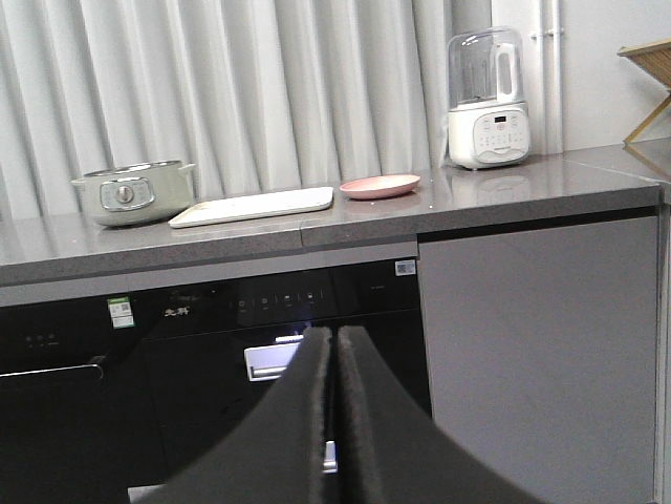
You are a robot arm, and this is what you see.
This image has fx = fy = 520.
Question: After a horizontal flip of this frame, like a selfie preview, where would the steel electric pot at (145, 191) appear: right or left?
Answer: Right.

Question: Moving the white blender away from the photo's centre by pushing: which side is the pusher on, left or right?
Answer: Left.

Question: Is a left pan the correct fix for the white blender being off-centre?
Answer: No.

